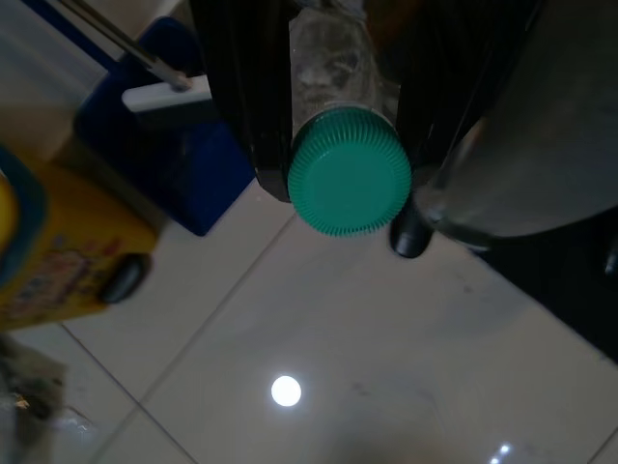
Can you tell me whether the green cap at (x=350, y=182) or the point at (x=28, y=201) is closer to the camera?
The green cap at (x=350, y=182).
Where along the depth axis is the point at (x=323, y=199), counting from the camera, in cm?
Around 9 cm.
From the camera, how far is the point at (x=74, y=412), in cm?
Around 60 cm.
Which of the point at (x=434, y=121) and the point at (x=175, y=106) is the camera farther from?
The point at (x=175, y=106).
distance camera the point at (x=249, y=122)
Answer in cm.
Around 7 cm.
